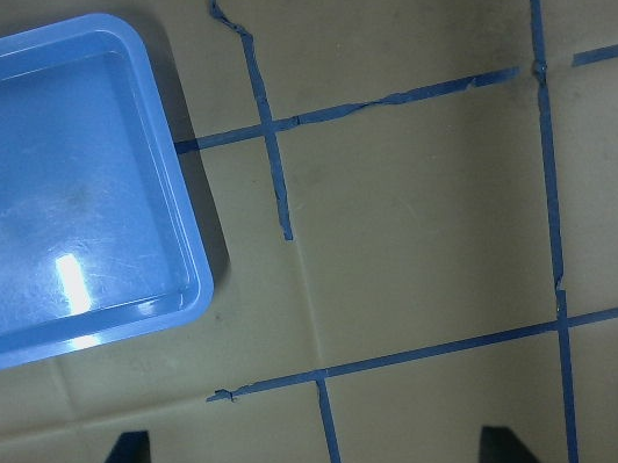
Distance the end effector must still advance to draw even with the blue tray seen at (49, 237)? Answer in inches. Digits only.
13.0

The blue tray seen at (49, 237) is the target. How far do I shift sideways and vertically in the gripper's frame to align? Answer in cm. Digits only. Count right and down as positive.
-21.3, -2.9

